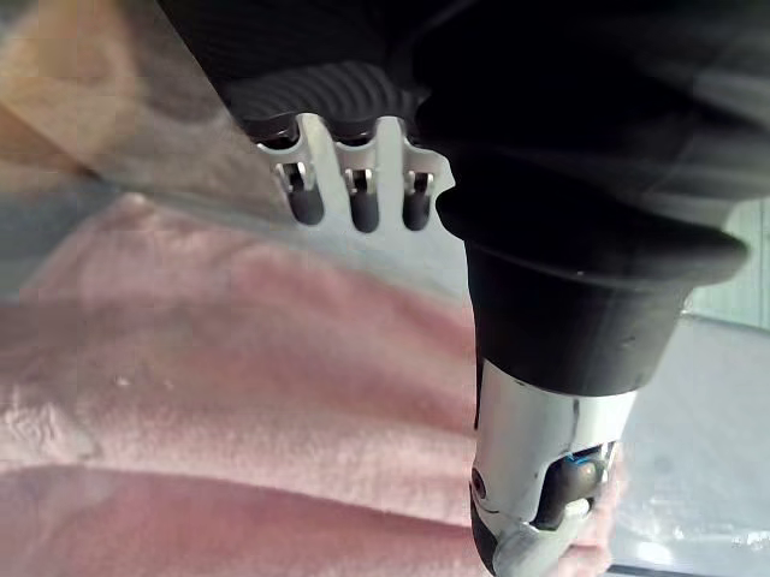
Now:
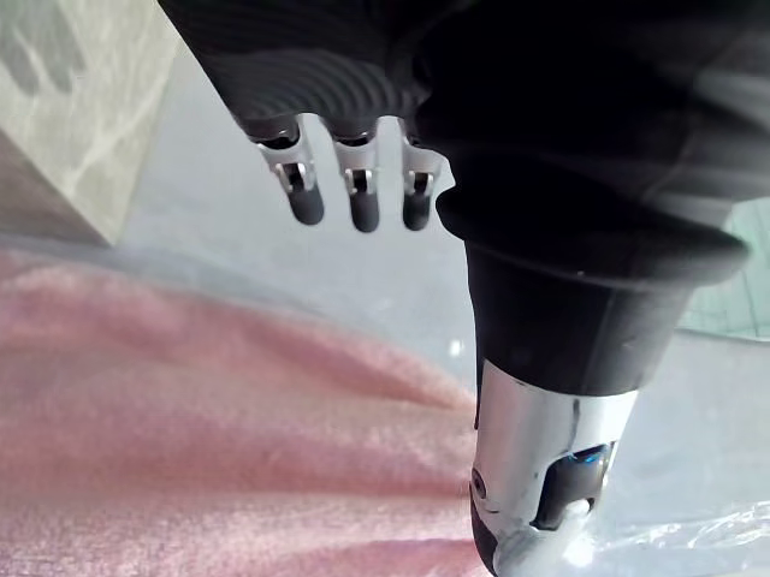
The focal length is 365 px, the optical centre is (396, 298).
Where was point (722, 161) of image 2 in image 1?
on the gripper
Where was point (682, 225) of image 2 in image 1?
on the gripper
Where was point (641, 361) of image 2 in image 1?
on the gripper
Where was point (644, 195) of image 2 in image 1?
on the gripper
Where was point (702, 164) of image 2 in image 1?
on the gripper
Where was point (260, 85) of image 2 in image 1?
on the gripper
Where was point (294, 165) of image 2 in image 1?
on the gripper
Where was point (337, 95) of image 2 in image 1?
on the gripper
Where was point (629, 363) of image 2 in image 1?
on the gripper
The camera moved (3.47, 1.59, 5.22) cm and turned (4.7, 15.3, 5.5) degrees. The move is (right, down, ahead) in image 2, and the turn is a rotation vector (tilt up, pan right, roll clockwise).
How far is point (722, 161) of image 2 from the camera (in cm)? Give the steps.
In image 1: it moves with the camera, so can't triangulate
Estimated depth ≈ 4.4 cm
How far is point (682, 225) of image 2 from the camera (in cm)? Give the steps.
In image 1: it moves with the camera, so can't triangulate
Estimated depth ≈ 4.9 cm
